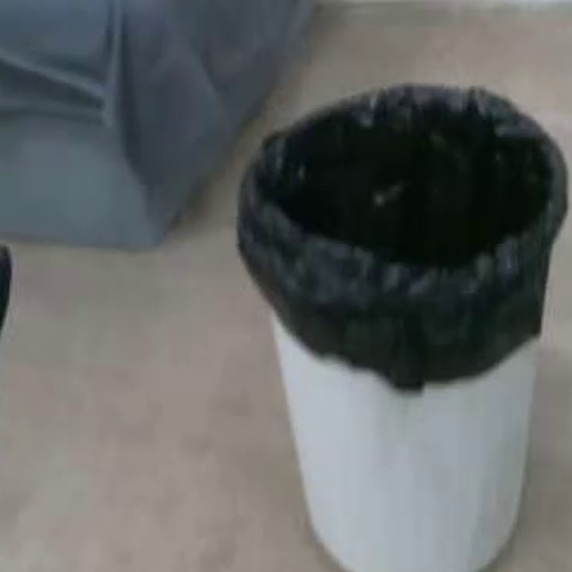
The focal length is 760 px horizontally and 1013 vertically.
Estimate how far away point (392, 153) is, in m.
0.678
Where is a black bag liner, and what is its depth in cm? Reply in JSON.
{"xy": [403, 213], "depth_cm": 69.4}
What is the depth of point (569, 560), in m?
0.632
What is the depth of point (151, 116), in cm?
96.4
